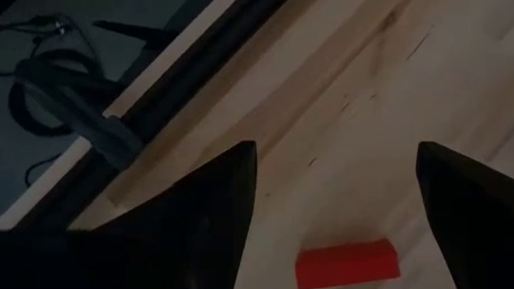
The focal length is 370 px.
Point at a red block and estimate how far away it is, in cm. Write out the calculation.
Pixel: (345, 263)
Edges: (295, 271), (398, 258)
Span in the image = sqrt((398 - 295)^2 + (271 - 258)^2) = 104 px
Actual span: about 6.2 cm
Distance from the camera = focal length * actual span / span in the image = 370 * 6.2 / 104 = 22.1 cm
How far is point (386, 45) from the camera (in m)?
0.26
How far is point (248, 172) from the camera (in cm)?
9.3
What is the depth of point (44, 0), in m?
1.19
